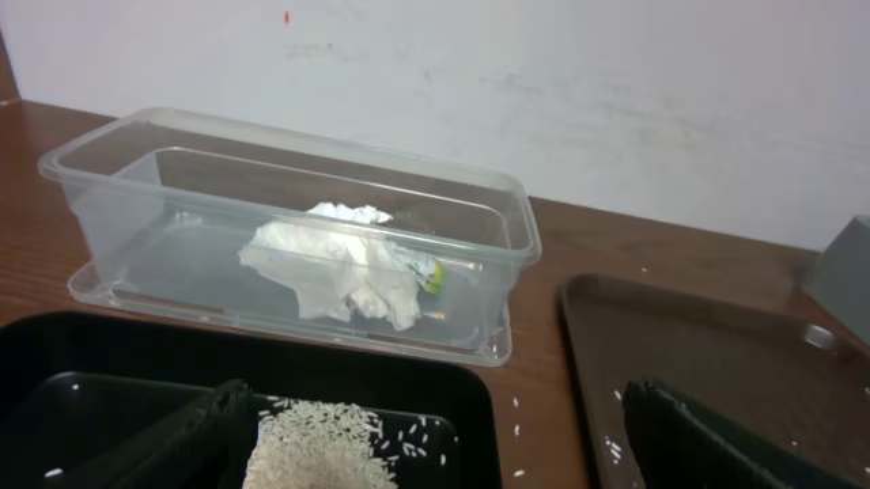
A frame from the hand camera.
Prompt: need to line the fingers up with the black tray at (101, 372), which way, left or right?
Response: Left

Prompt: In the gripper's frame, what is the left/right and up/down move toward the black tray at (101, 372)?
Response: 20.4 cm left, 11.4 cm down

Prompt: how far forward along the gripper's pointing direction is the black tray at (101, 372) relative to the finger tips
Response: ~13.3 cm

